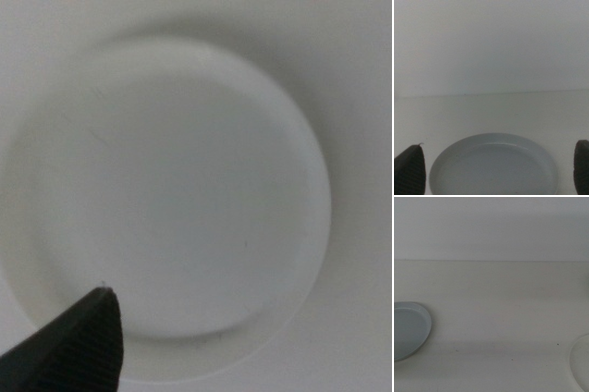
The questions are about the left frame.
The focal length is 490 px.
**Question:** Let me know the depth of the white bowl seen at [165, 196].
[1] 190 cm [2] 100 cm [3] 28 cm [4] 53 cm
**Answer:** 3

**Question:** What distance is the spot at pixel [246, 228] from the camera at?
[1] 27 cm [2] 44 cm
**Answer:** 1

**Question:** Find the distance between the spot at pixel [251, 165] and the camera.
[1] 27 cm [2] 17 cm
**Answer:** 1

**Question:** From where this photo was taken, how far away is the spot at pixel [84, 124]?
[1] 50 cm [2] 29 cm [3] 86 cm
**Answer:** 2

